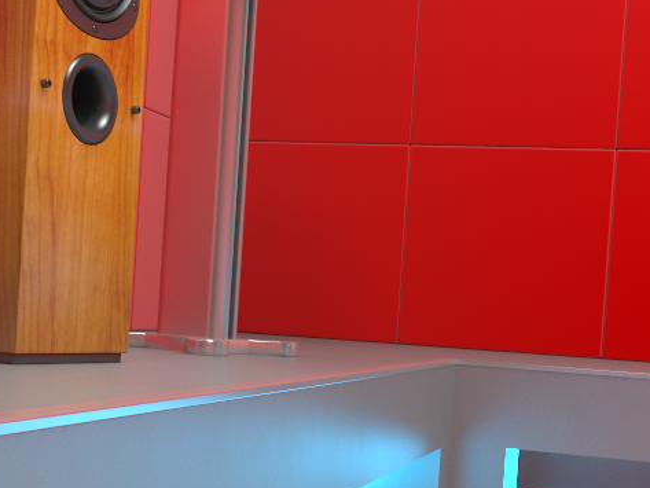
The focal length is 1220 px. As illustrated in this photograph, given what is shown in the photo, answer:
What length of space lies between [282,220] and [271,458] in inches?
77.8

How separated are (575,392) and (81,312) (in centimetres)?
108

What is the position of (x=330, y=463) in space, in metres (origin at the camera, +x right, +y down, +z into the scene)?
(0.01, 0.26, 1.42)

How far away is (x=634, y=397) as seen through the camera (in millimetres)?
2122

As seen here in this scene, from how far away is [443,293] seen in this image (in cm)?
304

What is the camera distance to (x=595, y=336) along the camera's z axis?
2927mm

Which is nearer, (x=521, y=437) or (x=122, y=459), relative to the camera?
(x=122, y=459)

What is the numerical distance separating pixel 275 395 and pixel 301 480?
0.49 ft

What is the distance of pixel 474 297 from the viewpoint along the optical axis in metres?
3.01

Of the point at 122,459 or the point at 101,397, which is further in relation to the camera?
the point at 101,397

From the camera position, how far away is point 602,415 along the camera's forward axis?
213 centimetres

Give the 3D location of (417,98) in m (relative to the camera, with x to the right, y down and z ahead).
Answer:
(0.23, -0.36, 3.09)

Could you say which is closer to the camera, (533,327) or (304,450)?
(304,450)

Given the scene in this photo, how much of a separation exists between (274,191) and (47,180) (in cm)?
188

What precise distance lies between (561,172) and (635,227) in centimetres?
22

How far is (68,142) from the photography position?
52.7 inches

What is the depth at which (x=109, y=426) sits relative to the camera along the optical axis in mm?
856

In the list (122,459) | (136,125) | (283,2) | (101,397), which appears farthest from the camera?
(283,2)

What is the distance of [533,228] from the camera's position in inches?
117

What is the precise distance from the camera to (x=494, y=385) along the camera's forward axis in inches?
86.2

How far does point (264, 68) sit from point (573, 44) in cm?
78

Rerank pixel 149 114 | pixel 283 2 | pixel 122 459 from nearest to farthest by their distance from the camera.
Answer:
pixel 122 459, pixel 149 114, pixel 283 2

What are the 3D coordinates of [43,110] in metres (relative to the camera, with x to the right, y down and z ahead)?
(-0.30, -0.14, 1.30)
